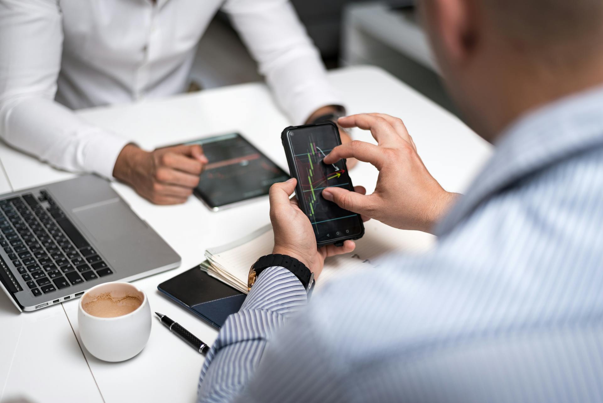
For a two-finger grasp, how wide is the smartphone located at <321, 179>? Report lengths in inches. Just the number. 2.7
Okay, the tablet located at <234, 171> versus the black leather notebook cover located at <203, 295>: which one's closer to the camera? black leather notebook cover
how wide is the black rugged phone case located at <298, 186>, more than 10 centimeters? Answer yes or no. No
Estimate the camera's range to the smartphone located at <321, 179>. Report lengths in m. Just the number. 1.083
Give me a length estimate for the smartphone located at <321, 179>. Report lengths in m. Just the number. 0.157
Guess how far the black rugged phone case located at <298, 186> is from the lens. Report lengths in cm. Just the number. 106.5
